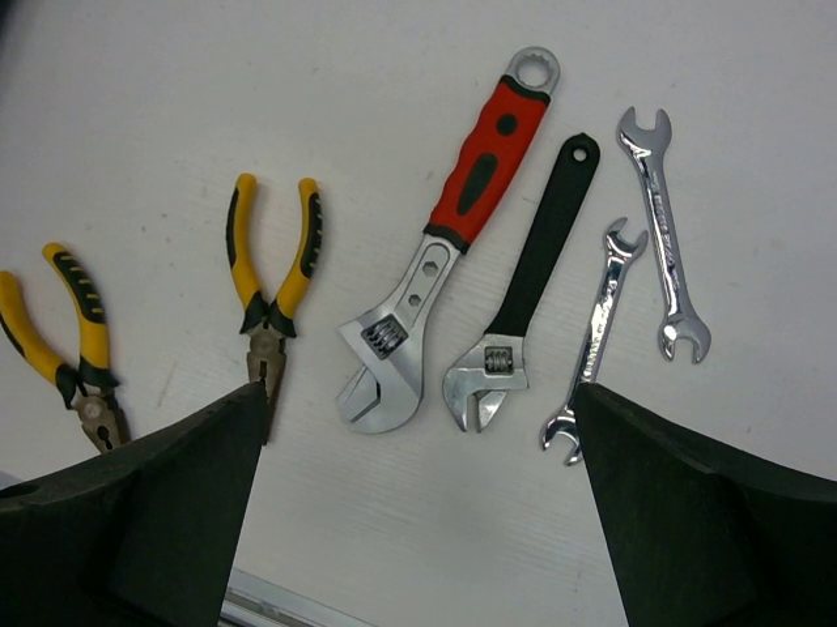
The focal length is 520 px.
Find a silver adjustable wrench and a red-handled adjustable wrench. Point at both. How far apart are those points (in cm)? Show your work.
Silver adjustable wrench: pixel (489, 371), depth ≈ 29.7 cm
Red-handled adjustable wrench: pixel (382, 397), depth ≈ 29.5 cm
Difference across the image ≈ 6.3 cm
Depth difference = 29.7 - 29.5 = 0.2 cm
Straight-line distance = √(difference across the image² + depth difference²) = √(6.3² + 0.2²) = 6.3 cm
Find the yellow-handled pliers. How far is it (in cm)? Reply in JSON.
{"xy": [102, 421], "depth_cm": 30.5}
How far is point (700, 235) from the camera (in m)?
0.305
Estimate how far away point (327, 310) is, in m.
0.313
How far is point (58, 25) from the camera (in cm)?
33.3
